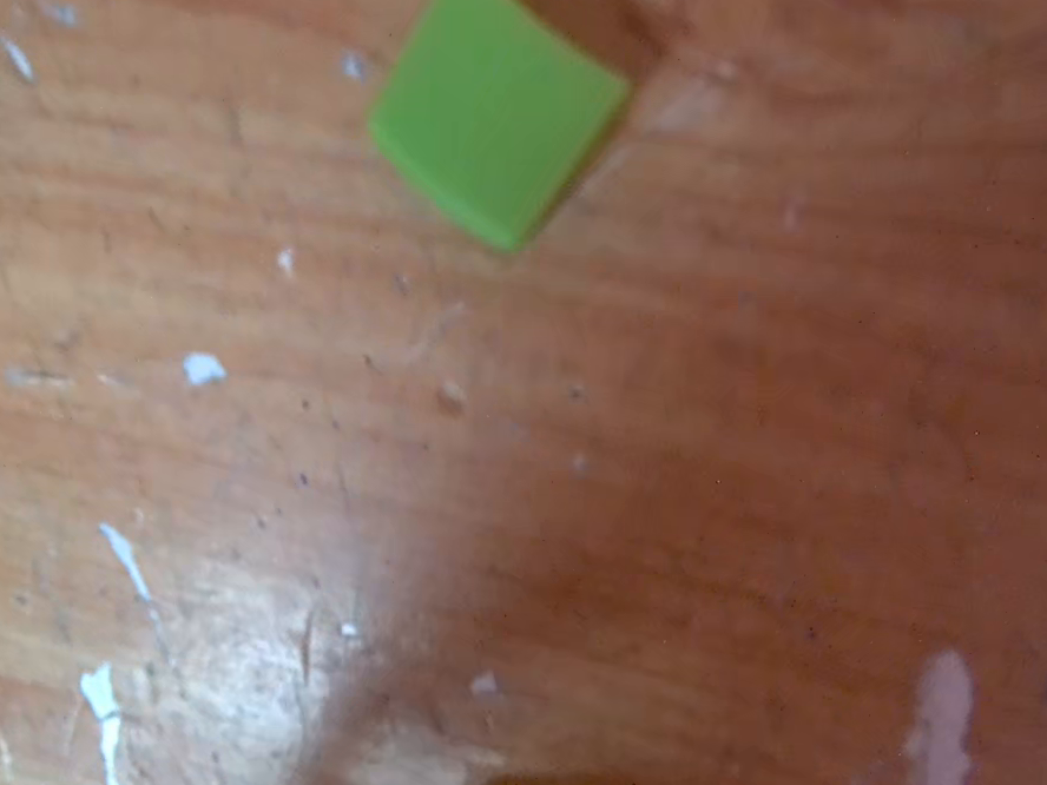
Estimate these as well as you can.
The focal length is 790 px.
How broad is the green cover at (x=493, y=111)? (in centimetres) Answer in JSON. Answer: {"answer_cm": 1.8}
